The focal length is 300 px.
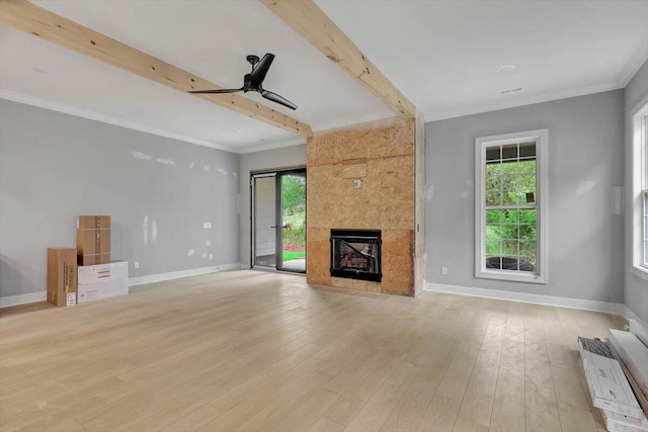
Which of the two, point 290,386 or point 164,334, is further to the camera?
point 164,334

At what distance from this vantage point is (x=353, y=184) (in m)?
5.40

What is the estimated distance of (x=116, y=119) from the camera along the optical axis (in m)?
5.34

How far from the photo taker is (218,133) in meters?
6.25

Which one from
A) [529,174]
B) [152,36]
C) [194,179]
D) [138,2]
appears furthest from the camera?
[194,179]

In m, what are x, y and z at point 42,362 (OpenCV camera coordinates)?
(-2.39, 1.24, 2.57)

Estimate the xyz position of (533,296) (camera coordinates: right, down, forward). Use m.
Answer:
(3.02, 1.17, 4.38)

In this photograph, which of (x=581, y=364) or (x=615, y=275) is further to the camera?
(x=615, y=275)

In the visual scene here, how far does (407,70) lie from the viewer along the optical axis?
11.9 ft

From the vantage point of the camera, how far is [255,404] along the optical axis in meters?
1.99

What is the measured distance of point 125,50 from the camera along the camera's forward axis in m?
3.04

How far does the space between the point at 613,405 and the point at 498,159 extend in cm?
370

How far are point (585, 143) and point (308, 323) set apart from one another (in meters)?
4.36

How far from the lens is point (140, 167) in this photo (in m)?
5.75

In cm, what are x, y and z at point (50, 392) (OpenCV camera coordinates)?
(-192, 124, 213)

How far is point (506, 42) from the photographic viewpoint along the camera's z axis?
10.00ft

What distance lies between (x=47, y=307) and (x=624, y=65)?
312 inches

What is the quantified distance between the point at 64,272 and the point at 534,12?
20.8ft

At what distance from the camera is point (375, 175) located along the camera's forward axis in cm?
518

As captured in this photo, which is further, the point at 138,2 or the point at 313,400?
the point at 138,2

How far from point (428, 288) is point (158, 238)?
522cm

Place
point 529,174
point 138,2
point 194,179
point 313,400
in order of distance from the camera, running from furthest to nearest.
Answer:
point 194,179, point 529,174, point 138,2, point 313,400

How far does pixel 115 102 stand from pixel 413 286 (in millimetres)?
5381
